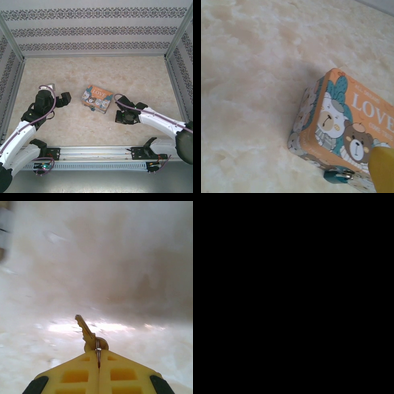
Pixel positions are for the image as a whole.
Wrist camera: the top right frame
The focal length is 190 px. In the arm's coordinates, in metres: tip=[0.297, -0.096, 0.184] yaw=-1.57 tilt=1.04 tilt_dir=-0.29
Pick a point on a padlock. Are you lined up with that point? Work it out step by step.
Padlock: at (336, 176)
Spot straight below the gripper: (209, 177)
Gap right in the picture ≈ 0.170 m
Gap up in the picture ≈ 0.005 m
Picture right, in the arm's axes = (cos(yaw), sin(yaw)) = (cos(-1.57), sin(-1.57)) = (0.001, -1.000)
Picture up, in the arm's axes = (-sin(yaw), cos(yaw)) = (1.000, 0.001)
Move = gap right * picture right + gap up * picture up = 0.170 * (0.001, -1.000) + 0.005 * (1.000, 0.001) = (0.005, -0.170) m
Goal = tip + move = (0.297, -0.096) + (0.005, -0.170) = (0.302, -0.266) m
Length of the move = sqrt(0.005^2 + (-0.170)^2) = 0.170 m
Lined up (within 0.02 m)? 0.170 >= 0.02, so no
